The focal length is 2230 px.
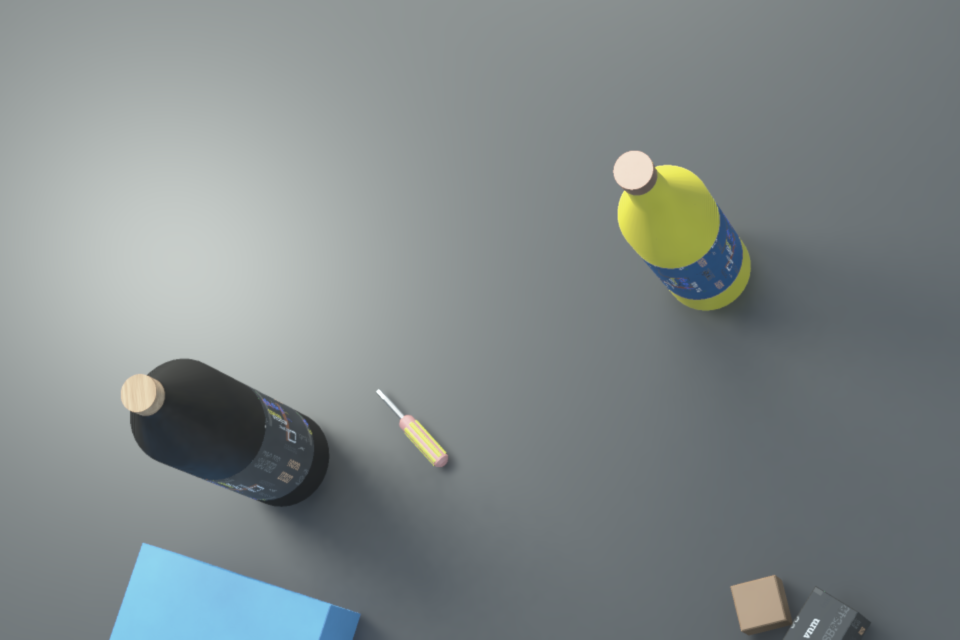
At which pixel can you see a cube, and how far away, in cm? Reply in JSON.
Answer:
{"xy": [761, 605], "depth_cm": 182.8}

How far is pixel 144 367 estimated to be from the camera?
2.08 m

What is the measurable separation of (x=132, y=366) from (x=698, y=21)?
61.3cm

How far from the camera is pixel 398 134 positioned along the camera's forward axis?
2058 millimetres

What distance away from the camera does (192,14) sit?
2.15 metres

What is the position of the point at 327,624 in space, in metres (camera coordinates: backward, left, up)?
(-1.896, 0.130, -0.259)

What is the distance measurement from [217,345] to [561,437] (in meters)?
0.34

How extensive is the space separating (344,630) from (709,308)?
0.42 m

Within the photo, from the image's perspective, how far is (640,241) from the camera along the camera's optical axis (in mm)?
1758

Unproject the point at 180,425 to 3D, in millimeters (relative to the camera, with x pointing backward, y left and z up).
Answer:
(-1759, 237, -83)

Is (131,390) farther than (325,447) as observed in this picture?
No

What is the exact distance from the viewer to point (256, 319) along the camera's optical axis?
80.98 inches

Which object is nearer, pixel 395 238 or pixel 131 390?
pixel 131 390

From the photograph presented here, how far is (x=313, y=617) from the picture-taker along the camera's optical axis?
1.89 m

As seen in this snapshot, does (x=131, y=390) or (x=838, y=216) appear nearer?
(x=131, y=390)

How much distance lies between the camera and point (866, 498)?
6.109ft

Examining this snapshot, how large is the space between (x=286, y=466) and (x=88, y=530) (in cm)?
24.8

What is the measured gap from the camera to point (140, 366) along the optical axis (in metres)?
2.08
